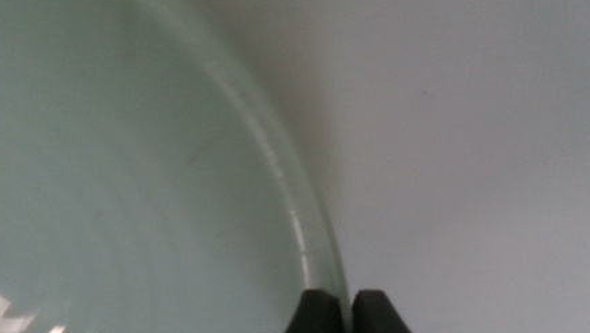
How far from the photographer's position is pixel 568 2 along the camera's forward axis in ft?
0.43

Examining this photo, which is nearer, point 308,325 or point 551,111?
point 308,325

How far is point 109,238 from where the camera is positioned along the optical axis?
0.14 metres

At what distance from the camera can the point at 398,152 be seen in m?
0.15

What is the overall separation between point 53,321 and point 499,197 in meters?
0.11

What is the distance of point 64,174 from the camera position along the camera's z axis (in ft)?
0.46

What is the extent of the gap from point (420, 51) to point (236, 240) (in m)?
0.06

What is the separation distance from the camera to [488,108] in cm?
14.0

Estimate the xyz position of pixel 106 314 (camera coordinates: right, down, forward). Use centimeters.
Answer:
(-4.5, 3.6, 15.1)

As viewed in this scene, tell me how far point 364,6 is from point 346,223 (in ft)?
0.17

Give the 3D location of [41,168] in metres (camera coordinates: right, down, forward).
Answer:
(-0.057, 0.000, 0.142)

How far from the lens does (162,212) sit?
14.1 cm

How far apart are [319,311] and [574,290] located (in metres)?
0.08

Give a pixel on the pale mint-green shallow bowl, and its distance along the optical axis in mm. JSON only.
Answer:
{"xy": [51, 184], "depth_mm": 143}

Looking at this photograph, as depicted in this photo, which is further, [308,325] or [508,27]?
[508,27]

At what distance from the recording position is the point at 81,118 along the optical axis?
0.14 meters

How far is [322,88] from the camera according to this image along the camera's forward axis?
14.7 centimetres

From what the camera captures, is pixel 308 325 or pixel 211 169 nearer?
pixel 308 325
